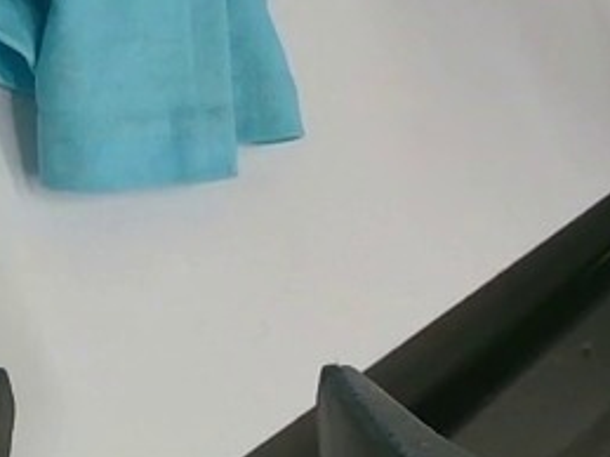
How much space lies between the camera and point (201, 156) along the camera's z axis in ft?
0.807

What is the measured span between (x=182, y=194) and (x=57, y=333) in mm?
56

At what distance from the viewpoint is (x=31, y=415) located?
8.52 inches

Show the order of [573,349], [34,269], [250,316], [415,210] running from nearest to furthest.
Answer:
1. [34,269]
2. [250,316]
3. [415,210]
4. [573,349]

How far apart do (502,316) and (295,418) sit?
0.384 feet

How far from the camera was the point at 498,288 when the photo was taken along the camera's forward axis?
35.7 centimetres

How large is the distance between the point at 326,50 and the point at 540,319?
0.144 m

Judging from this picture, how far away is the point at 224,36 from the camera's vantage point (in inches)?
10.03

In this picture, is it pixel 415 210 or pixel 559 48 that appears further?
pixel 559 48

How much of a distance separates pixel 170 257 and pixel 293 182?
5.4 centimetres

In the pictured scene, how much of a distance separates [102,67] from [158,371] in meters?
0.081

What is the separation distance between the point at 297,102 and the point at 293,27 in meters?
0.038

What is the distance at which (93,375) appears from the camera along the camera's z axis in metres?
0.230

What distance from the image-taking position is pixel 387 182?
0.319 m

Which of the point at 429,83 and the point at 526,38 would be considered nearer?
the point at 429,83

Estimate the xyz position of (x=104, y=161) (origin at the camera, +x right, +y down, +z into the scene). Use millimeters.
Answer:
(-50, -17, 224)

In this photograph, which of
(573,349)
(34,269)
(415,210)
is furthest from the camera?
(573,349)

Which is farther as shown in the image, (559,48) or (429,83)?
(559,48)

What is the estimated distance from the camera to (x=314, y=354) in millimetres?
285

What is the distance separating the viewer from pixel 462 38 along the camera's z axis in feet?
1.177

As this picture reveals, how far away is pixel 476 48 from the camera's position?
0.365 metres

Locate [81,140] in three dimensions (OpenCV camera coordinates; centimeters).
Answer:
(-5.4, -2.1, 21.9)

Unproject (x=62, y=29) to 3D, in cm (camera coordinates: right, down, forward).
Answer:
(-5.7, -4.7, 21.4)
